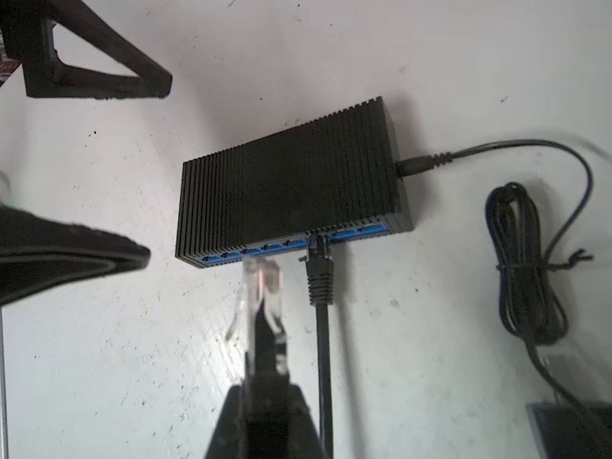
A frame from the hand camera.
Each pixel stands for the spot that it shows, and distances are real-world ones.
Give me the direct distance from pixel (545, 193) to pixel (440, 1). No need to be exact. approximately 13 centimeters
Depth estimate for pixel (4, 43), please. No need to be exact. approximately 15 centimeters
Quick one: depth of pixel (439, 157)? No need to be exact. approximately 20 centimeters
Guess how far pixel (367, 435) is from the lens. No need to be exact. approximately 19 centimeters
